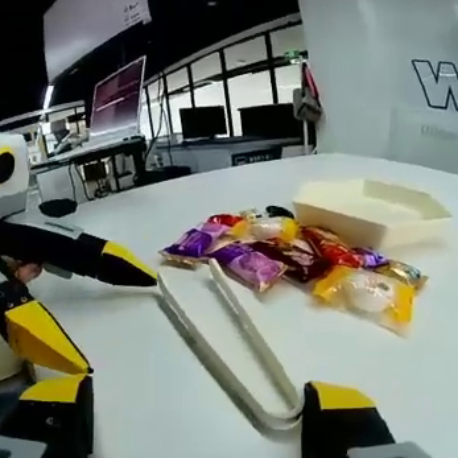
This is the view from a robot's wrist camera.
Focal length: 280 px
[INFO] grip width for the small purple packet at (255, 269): 2.8 centimetres.
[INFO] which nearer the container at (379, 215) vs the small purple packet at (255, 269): The small purple packet.
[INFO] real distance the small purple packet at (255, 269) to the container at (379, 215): 22.9 centimetres.
